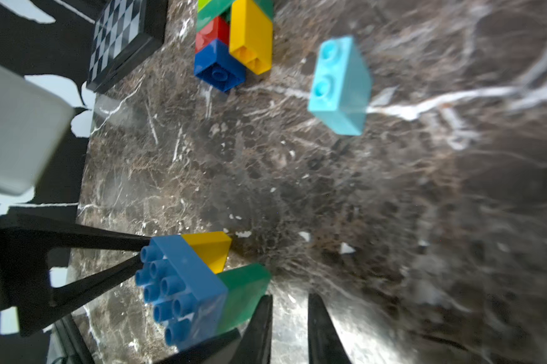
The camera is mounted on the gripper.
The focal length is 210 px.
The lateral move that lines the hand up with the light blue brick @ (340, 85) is 2.2cm to the right.
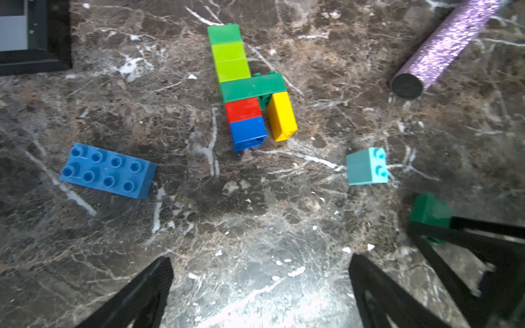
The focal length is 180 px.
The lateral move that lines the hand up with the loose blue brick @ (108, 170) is 12.9cm to the left.
